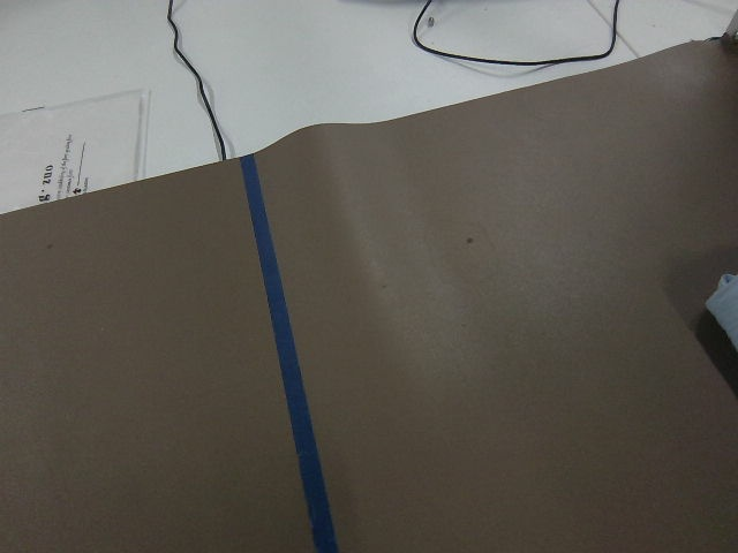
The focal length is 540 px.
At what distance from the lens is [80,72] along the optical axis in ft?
1.996

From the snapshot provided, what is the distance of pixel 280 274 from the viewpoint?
0.318 meters

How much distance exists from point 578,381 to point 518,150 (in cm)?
16.3

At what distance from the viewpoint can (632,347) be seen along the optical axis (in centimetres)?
27.9

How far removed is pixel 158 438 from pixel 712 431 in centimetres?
27.0

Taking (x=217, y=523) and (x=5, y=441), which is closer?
(x=217, y=523)

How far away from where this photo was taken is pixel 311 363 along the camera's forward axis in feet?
0.941

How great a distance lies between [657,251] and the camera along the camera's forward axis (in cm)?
30.9

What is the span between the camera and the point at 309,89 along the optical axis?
22.33 inches

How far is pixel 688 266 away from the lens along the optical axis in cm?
30.2

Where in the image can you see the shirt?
(725, 302)

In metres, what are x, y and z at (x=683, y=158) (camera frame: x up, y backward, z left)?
(0.078, -0.345, -0.202)

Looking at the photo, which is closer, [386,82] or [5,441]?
[5,441]

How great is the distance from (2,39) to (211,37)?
0.883 feet

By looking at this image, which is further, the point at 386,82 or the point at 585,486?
the point at 386,82

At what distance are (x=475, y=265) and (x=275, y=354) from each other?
0.410 feet

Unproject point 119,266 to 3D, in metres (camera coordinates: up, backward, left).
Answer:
(0.008, -0.330, 0.154)

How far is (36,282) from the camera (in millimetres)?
328
